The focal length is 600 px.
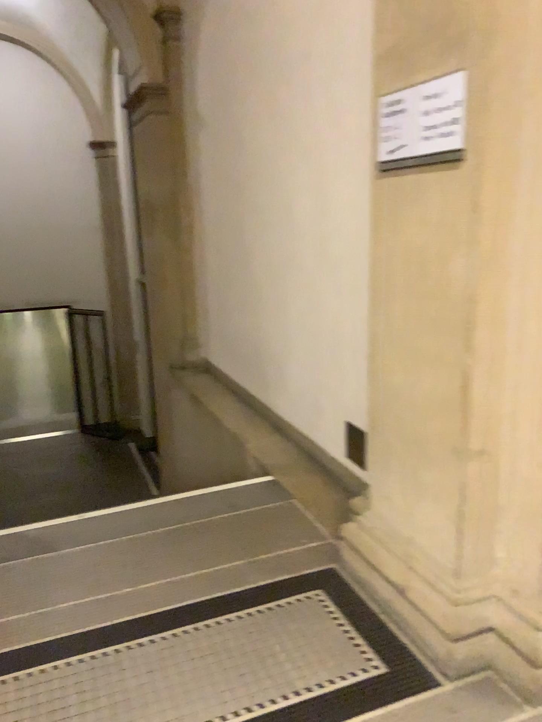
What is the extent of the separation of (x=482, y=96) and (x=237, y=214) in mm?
2852

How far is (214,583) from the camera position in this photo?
95.2 inches

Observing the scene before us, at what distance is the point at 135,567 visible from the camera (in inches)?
101

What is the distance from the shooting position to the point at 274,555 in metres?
2.60

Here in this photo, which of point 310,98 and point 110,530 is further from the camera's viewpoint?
point 310,98

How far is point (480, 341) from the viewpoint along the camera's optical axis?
5.88 feet

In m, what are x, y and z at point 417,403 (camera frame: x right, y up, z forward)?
(0.49, -0.15, 2.01)

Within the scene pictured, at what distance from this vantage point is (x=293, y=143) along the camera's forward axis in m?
3.33

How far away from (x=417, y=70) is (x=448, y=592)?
5.42 ft

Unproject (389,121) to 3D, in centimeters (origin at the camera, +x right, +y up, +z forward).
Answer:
(38, 77, 195)

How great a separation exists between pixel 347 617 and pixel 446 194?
1.51 metres

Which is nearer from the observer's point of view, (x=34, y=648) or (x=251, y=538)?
(x=34, y=648)

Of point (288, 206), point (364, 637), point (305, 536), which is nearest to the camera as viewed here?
point (364, 637)

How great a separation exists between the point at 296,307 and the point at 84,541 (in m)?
1.72

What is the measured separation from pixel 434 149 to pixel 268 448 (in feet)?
8.07

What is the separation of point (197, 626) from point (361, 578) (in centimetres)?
64

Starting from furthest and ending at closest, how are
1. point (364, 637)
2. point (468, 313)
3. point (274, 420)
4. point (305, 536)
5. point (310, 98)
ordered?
point (274, 420), point (310, 98), point (305, 536), point (364, 637), point (468, 313)

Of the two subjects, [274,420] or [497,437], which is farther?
[274,420]

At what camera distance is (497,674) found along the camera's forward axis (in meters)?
1.89

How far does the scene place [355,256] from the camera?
2.82 meters

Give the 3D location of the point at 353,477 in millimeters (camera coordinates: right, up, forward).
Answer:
(423, -618, 3152)

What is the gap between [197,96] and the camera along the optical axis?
4.99 meters

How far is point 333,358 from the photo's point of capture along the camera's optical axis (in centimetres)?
319
